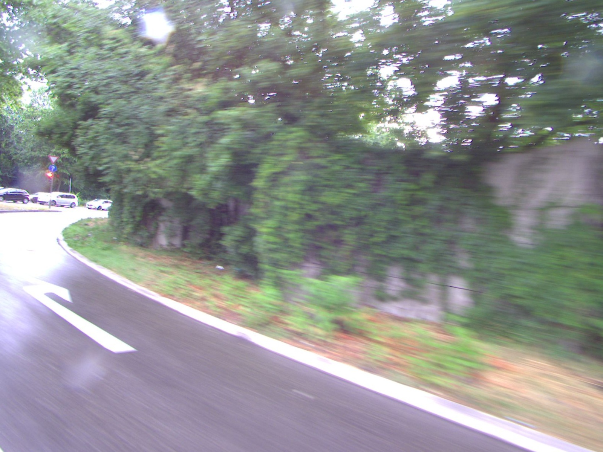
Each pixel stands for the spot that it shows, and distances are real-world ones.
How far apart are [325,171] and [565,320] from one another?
4522 millimetres

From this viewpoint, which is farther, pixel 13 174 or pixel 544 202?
pixel 13 174

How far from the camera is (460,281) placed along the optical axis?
7142 mm

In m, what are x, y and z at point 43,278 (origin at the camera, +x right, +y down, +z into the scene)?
(-5.37, 1.05, 7.74)

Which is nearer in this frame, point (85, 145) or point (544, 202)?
point (544, 202)

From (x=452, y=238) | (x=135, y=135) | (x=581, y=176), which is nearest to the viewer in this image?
(x=581, y=176)

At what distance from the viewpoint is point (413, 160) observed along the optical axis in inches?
299

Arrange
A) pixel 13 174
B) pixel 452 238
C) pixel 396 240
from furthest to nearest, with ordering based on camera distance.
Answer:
pixel 13 174 → pixel 396 240 → pixel 452 238

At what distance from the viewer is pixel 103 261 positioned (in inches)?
407

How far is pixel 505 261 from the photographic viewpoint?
5.86 metres

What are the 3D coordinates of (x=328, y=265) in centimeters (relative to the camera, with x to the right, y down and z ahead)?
(57, 78, 766)

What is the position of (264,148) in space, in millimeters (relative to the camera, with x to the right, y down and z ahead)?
(-719, -1434, 7177)

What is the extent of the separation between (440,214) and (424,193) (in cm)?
55

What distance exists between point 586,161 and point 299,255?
473cm

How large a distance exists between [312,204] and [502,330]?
3839 millimetres

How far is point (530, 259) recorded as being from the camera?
5.69 metres

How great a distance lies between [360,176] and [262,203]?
207 cm

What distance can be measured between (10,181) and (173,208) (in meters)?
65.9

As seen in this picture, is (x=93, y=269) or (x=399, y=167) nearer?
(x=399, y=167)

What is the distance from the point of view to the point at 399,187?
7369mm

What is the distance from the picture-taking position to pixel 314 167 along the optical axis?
725cm

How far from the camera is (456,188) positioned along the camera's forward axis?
7.16 m

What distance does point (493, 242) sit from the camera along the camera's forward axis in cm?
643
